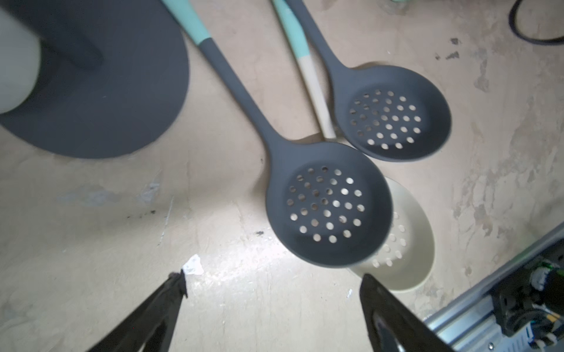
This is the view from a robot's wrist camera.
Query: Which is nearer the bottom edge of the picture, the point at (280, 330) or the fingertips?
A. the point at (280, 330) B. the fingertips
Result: A. the point at (280, 330)
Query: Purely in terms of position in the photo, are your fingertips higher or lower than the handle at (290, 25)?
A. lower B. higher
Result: A. lower
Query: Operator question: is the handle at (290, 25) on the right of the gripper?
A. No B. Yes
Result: B. Yes
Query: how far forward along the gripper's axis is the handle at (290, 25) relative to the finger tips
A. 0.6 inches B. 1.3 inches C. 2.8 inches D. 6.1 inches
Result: D. 6.1 inches
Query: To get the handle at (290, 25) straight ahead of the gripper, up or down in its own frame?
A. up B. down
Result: A. up
